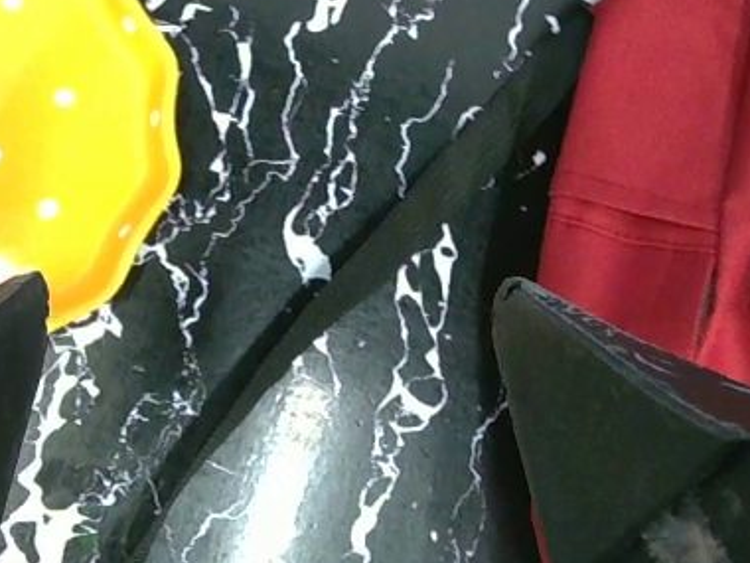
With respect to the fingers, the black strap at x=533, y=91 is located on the right.
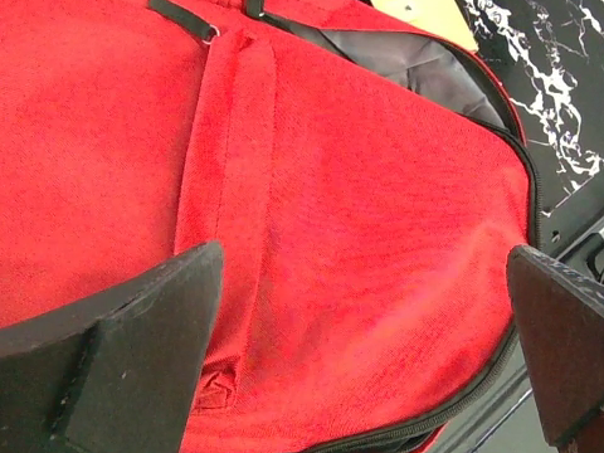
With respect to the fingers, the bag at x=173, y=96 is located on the left.
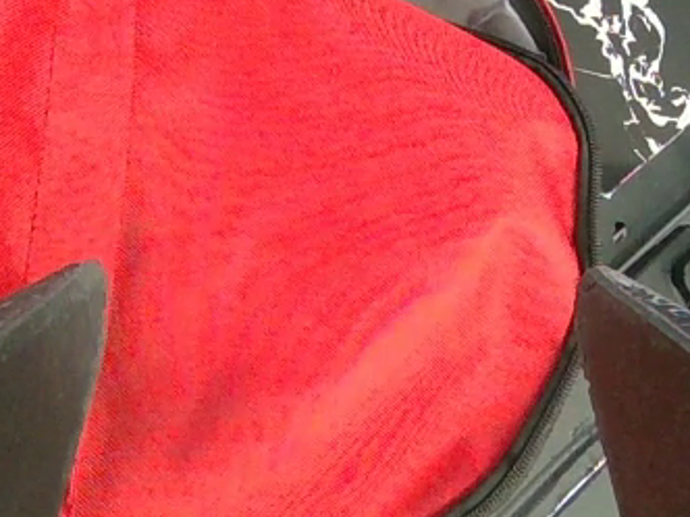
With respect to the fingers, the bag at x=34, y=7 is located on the left.
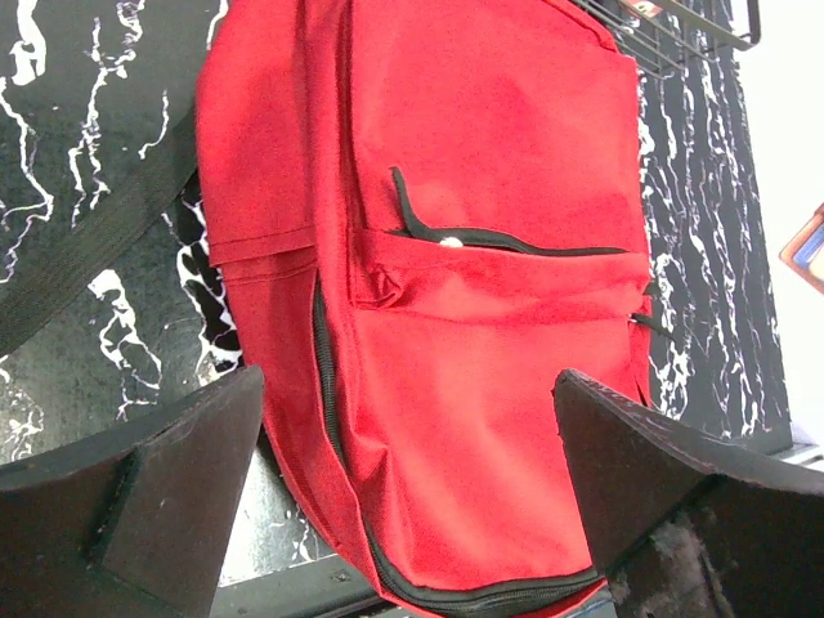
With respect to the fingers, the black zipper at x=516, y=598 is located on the right.
